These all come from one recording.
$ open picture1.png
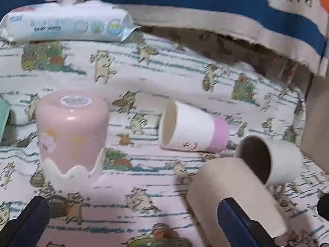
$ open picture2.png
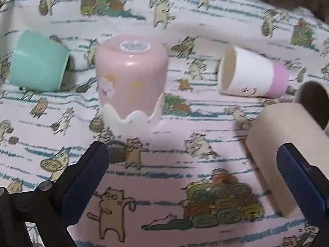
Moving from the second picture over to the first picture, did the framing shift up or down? up
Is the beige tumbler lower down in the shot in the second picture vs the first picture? no
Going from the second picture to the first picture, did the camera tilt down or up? up
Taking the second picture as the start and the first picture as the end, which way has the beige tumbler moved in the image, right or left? left
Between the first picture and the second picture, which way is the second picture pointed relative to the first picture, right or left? left
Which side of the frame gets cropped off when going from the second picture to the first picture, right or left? left
